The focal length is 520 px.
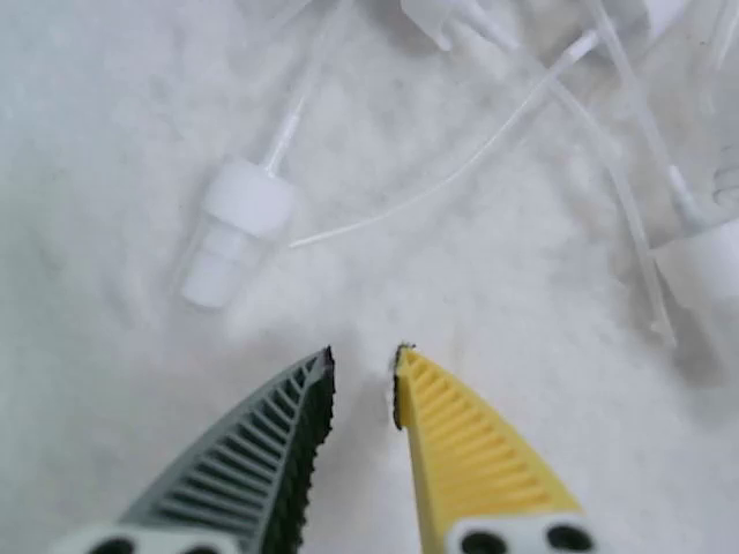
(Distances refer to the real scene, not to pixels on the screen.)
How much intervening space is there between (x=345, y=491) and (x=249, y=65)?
0.429ft

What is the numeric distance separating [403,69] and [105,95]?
9.3 cm

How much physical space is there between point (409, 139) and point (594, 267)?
66 mm

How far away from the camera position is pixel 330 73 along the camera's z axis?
0.160 metres

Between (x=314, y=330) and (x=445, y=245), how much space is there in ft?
0.152

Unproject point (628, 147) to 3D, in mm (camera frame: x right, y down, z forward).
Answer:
(78, -37, 153)

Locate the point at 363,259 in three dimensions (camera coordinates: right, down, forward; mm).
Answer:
(1, -4, 156)

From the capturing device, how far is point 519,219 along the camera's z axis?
0.154 metres

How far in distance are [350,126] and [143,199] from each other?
2.65 inches

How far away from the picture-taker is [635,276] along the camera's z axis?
0.495 feet

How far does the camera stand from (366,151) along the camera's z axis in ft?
0.519

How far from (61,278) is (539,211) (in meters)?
0.145

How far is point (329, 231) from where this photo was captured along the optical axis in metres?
0.157

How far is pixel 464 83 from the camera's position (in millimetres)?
157

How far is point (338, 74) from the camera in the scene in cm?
16.0

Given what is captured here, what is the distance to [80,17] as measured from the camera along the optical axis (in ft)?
0.547

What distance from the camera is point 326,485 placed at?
15.1cm

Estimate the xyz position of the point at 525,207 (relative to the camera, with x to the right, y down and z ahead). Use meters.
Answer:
(0.049, -0.019, 0.154)
